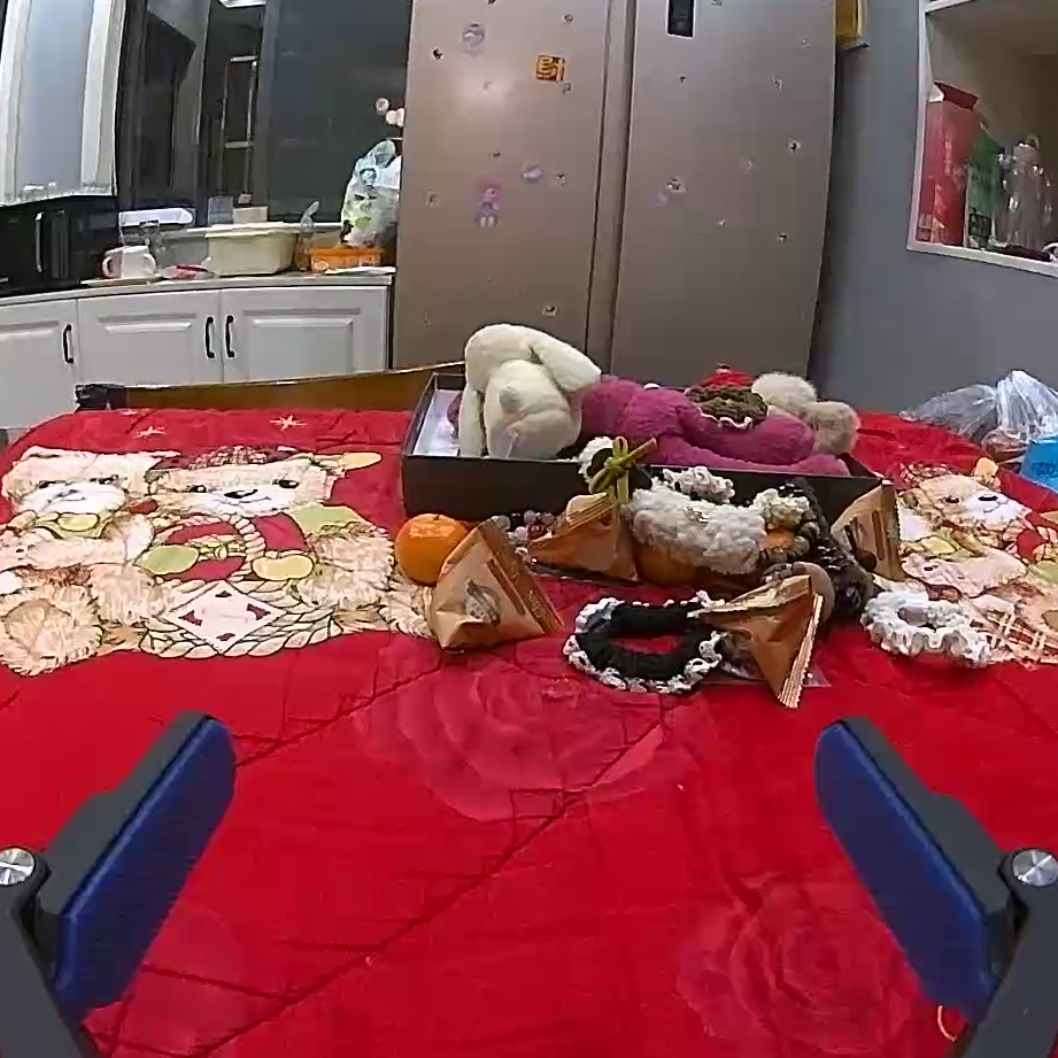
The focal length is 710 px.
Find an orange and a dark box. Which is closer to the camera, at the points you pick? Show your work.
Orange: pixel (424, 545), depth: about 34.8 cm
Dark box: pixel (437, 483), depth: about 41.9 cm
Comparison: 34.8 < 41.9
Closer: orange
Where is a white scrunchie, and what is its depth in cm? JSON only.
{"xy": [890, 617], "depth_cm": 31.5}
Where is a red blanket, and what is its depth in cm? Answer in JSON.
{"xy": [508, 928], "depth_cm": 17.2}
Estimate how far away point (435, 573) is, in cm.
35.0
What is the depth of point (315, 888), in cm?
17.8
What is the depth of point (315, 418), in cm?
59.1
